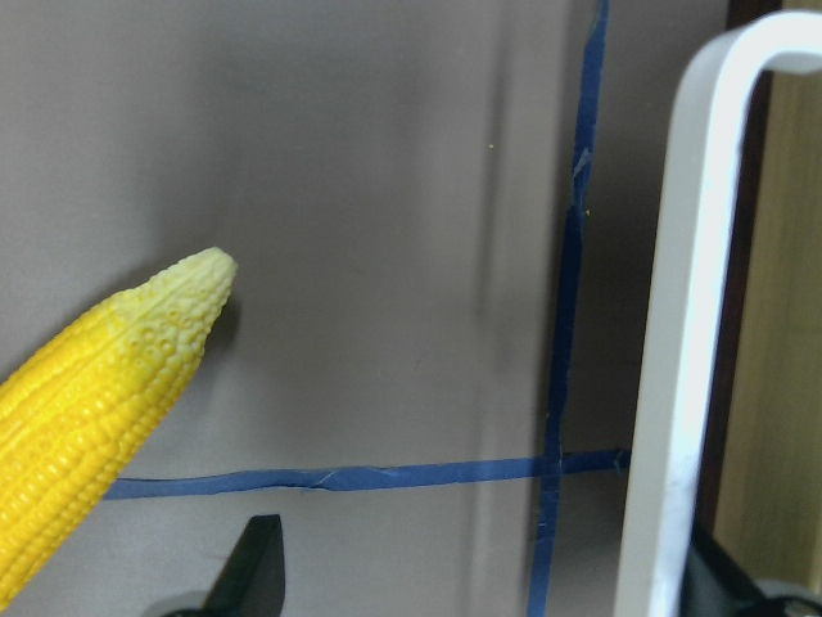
To line the gripper up with the corn seen at 84,404 in its own frame, it must move 1.0 inches up.
Relative to the jaws, the side-to-side position of the corn seen at 84,404 is 4.6 inches to the left.
The corn seen at 84,404 lies ahead of the gripper tips, along the gripper axis, by 1.1 inches.
